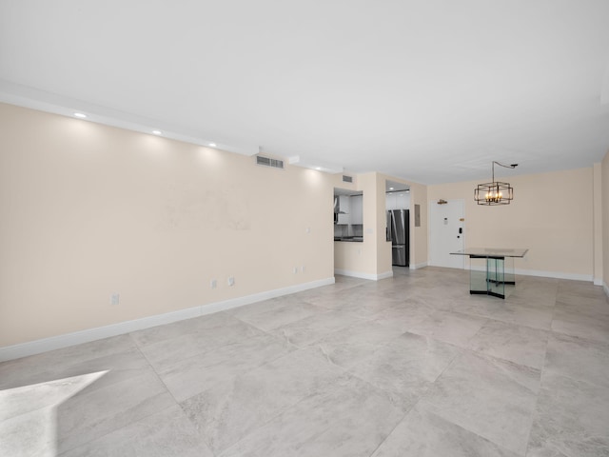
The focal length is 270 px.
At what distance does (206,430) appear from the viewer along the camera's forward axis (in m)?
1.73

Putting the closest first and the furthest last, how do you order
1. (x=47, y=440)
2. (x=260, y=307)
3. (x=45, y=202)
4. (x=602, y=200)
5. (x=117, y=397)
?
1. (x=47, y=440)
2. (x=117, y=397)
3. (x=45, y=202)
4. (x=260, y=307)
5. (x=602, y=200)

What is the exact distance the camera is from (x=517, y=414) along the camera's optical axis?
72.6 inches

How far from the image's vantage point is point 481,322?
365 cm

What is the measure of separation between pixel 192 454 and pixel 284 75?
2.85 metres

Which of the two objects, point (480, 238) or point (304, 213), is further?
point (480, 238)

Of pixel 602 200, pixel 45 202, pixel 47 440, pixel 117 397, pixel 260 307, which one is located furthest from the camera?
pixel 602 200

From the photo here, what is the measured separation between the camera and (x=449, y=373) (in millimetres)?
2373

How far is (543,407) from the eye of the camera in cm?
192

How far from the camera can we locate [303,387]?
2.18 metres

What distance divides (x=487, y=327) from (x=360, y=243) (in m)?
3.73

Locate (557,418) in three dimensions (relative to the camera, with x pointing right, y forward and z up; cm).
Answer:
(169, 181, -127)

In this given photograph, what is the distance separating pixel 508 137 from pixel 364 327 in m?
3.58

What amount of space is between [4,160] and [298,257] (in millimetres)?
4222

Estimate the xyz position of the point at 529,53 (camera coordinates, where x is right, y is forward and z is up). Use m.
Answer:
(1.78, 2.13, 1.38)

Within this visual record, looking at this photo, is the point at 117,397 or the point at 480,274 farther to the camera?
the point at 480,274

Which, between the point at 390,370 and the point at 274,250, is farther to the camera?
the point at 274,250

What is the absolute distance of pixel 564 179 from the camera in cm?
650

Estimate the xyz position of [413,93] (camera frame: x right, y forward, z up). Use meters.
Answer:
(1.11, 2.76, 1.38)

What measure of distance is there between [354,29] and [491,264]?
623 centimetres

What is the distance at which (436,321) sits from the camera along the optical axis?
370cm

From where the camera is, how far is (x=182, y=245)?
12.8 feet

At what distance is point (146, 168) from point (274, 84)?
215 centimetres
